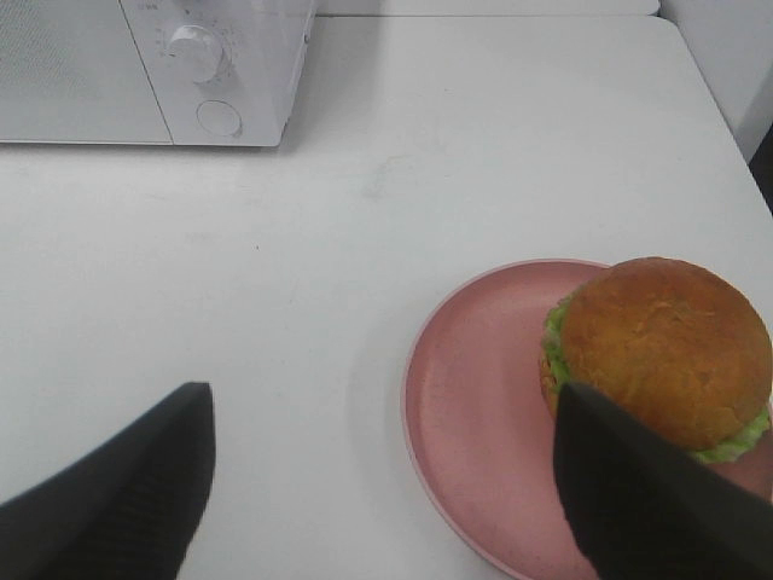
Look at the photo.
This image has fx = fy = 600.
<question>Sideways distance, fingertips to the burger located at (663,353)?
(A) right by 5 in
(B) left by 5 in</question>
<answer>(A)</answer>
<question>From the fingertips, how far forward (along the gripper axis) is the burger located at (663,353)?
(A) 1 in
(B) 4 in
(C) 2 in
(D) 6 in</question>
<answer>(D)</answer>
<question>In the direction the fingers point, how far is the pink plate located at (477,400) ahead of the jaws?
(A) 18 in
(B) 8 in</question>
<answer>(B)</answer>
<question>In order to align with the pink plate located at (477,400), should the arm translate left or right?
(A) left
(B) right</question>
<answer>(B)</answer>
